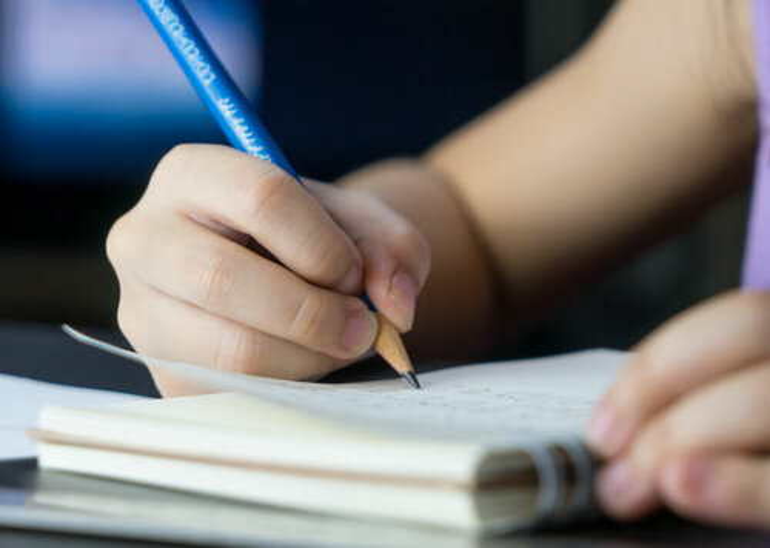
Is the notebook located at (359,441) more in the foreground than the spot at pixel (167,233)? Yep.
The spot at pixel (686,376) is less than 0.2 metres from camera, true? Nope.
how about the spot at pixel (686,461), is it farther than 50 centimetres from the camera Nope.
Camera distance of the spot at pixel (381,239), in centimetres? 47.4 centimetres, roughly.
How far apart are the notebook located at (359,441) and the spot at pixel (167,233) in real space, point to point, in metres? Somewhere around 0.155 metres.
